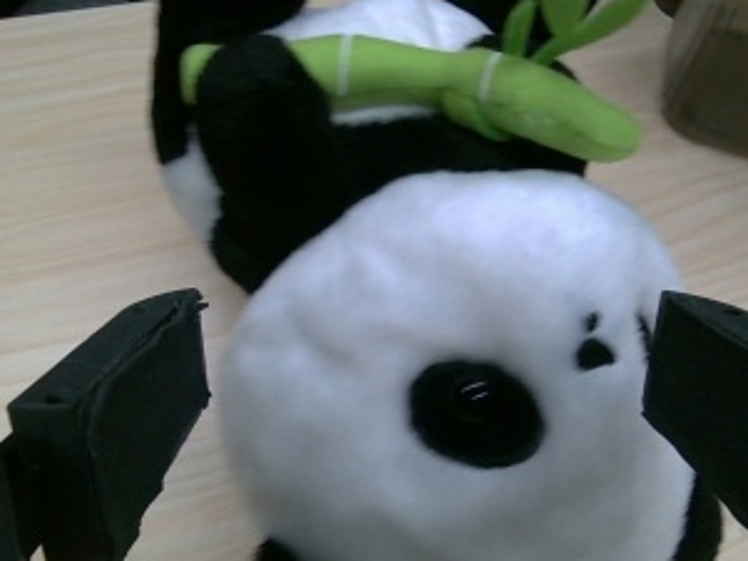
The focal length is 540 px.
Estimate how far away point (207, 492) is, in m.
0.190
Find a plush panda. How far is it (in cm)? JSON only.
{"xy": [448, 457], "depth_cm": 11.0}
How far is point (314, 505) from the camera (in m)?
0.116
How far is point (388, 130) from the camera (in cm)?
15.2
